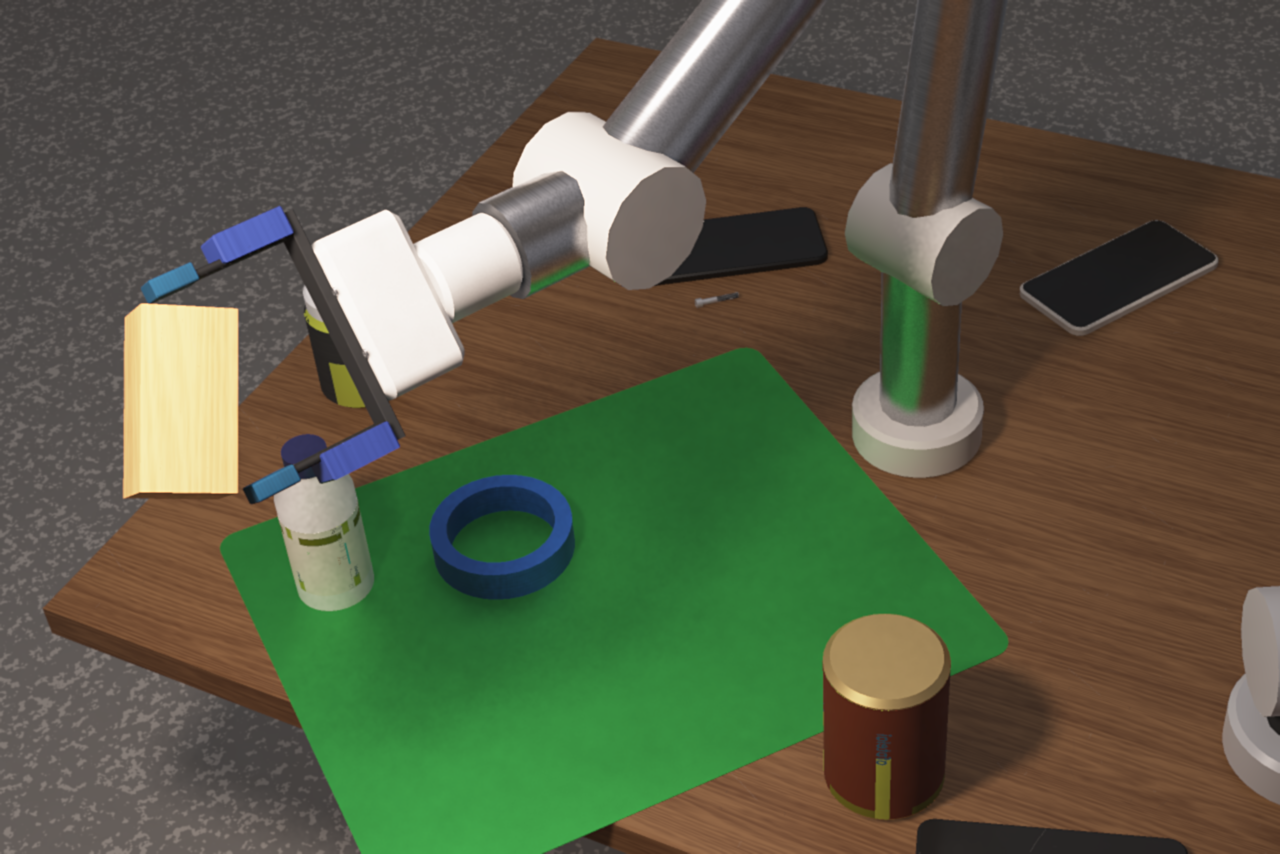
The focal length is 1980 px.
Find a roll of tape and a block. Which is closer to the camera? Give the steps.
Roll of tape: at (507, 573), depth: about 133.9 cm
Block: at (181, 402), depth: about 93.5 cm
Compare the depths: 93.5 < 133.9
Closer: block
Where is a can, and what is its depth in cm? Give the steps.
Pixel: (885, 715)
Opposite edges: (887, 614), (887, 819)
Apparent span = 819 - 614 = 205 px
True span: about 12.6 cm
Depth = focal length * true span / apparent span = 1980 * 12.6 / 205 = 121.7 cm
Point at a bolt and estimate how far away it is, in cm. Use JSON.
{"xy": [715, 299], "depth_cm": 158.0}
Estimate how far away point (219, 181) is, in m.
2.874
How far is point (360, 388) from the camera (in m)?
0.998
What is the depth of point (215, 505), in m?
1.446
